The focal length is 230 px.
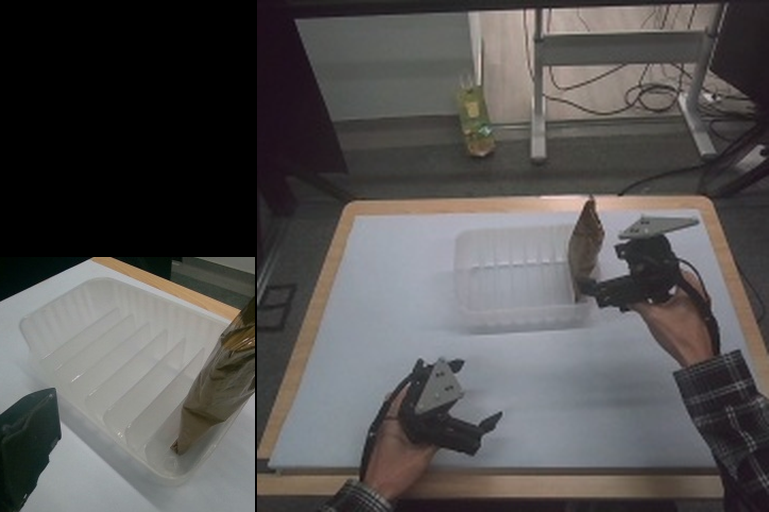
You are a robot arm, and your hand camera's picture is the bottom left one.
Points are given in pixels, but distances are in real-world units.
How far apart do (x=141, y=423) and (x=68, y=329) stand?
0.170 m

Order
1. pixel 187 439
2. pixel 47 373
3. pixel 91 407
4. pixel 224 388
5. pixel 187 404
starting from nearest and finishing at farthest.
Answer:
pixel 224 388 < pixel 187 404 < pixel 187 439 < pixel 91 407 < pixel 47 373

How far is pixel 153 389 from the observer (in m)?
0.266

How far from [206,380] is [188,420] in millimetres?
66

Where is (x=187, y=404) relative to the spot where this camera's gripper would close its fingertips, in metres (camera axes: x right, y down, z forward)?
(0.026, 0.005, 0.050)

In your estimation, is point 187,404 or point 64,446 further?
point 64,446

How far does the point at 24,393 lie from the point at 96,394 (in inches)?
5.23

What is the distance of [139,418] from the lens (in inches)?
7.80

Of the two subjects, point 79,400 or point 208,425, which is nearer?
point 208,425

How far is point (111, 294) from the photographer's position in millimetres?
308

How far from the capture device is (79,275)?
0.506 m

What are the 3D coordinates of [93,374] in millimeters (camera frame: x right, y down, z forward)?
(-37, -11, 257)

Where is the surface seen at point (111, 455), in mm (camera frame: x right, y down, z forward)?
(-17, 76, 248)

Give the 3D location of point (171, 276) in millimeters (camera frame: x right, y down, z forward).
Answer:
(332, -808, 1706)

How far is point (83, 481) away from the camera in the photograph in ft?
0.773

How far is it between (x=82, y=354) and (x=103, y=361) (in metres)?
0.028

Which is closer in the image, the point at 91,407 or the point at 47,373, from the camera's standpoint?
the point at 91,407

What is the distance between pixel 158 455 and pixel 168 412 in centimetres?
4.9

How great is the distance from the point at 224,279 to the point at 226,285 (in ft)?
0.211

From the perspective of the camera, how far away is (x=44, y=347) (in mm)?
288

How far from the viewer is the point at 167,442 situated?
237 millimetres

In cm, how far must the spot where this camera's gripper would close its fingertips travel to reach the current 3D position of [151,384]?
15.1

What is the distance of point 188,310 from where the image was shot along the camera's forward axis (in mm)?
242

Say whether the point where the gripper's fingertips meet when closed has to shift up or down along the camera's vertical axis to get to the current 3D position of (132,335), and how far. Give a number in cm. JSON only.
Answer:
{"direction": "up", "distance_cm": 6.9}

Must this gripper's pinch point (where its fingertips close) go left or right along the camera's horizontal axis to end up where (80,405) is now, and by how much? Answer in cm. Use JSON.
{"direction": "left", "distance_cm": 6.4}

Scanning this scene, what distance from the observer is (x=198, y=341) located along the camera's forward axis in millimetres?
253

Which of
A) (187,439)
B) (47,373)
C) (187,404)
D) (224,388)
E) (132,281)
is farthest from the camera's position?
(132,281)
